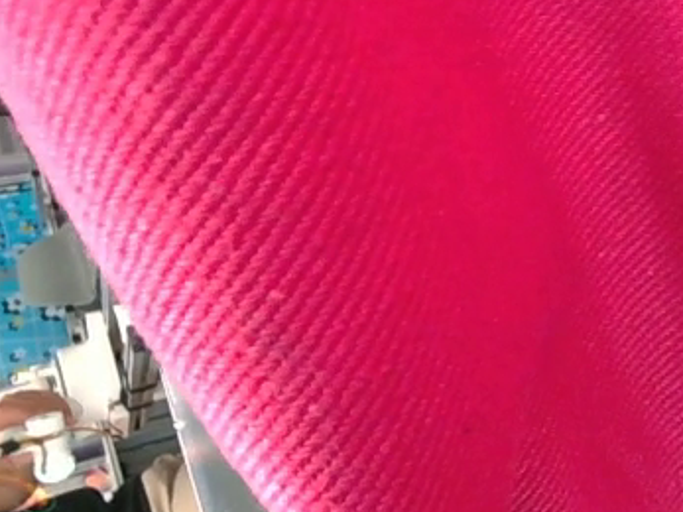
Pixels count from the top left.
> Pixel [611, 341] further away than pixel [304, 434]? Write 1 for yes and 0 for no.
1
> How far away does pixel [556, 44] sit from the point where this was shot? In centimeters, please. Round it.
10 centimetres
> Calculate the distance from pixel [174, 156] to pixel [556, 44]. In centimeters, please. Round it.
5 centimetres
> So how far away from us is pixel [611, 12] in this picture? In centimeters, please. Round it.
9 centimetres
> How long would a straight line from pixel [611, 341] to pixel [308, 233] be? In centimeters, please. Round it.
5 centimetres
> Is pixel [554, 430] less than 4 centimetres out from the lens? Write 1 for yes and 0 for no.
0
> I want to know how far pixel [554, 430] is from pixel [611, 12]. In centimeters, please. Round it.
5 centimetres
